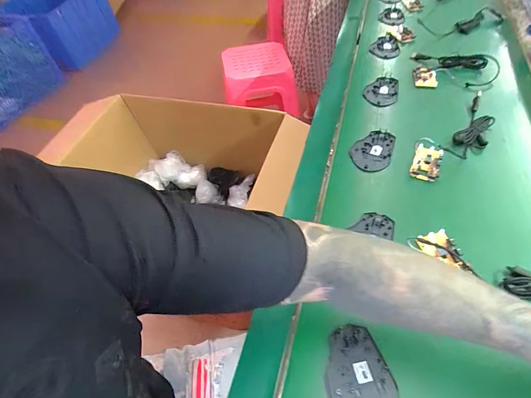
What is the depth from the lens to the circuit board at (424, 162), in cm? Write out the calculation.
Opposite edges: (433, 145), (423, 181)
Physical span across the line of sight ≈ 6.5 cm
Apparent span = √((433 - 423)² + (181 - 145)²) = 37 px
Focal length ≈ 320 px
Depth = focal length · physical span / apparent span = 320 · 6.5 / 37 = 56.2 cm
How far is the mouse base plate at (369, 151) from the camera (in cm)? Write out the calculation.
Opposite edges: (348, 151), (393, 151)
Physical span across the line of sight ≈ 8.3 cm
Apparent span = 393 - 348 = 45 px
Depth = focal length · physical span / apparent span = 320 · 8.3 / 45 = 59.0 cm
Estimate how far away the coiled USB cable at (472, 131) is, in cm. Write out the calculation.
Opposite edges: (480, 92), (444, 151)
Physical span across the line of sight ≈ 13.1 cm
Apparent span = √((480 - 444)² + (151 - 92)²) = 69 px
Depth = focal length · physical span / apparent span = 320 · 13.1 / 69 = 60.8 cm
